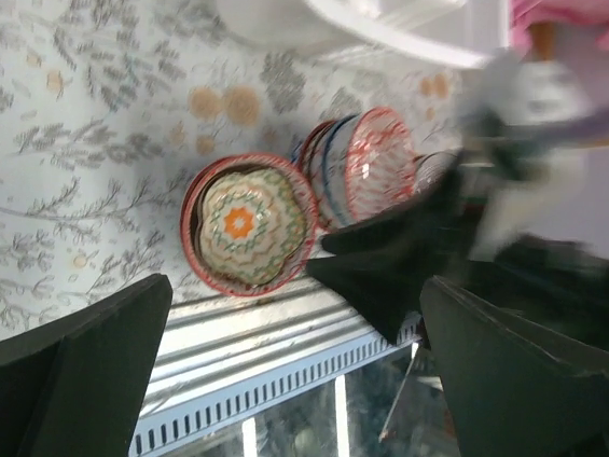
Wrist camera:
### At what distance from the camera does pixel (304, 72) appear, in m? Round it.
0.46 metres.

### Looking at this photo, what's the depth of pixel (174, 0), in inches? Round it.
14 inches.

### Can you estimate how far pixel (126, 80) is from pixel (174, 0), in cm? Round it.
9 centimetres.

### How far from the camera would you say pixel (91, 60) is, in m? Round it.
0.32 metres.

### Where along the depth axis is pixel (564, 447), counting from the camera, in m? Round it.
0.07 metres.

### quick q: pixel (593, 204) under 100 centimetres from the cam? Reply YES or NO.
YES.

